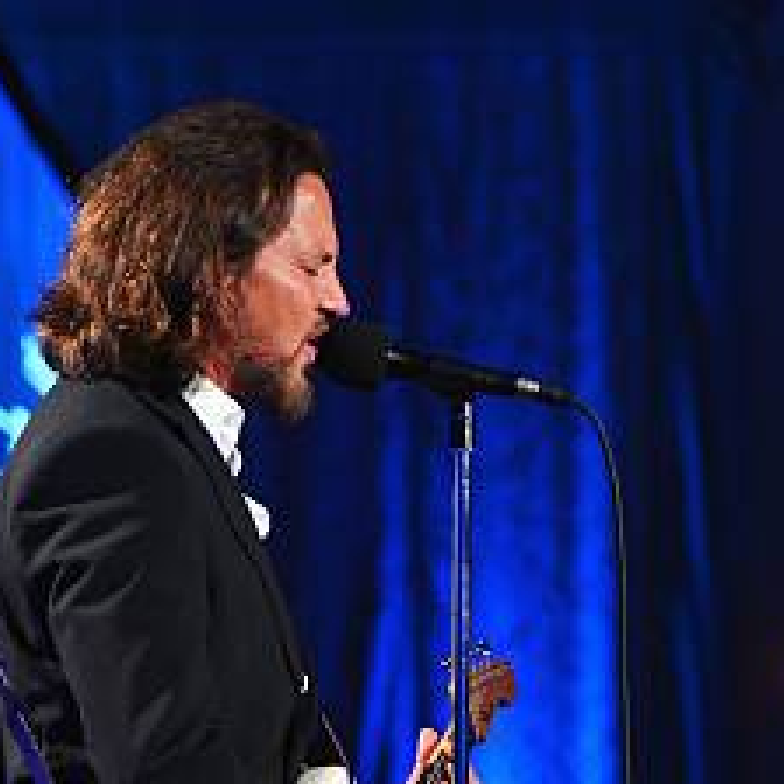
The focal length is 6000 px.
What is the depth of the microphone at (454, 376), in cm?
535.9
